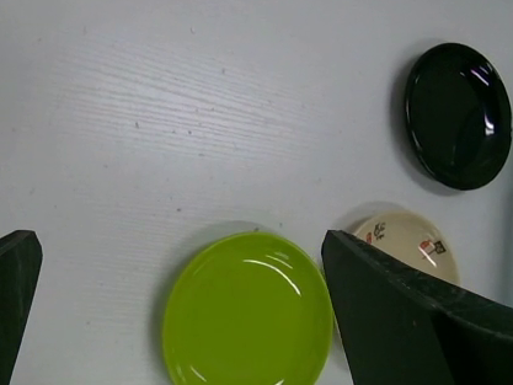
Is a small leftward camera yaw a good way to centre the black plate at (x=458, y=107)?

no

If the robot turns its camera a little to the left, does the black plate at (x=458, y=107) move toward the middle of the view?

no

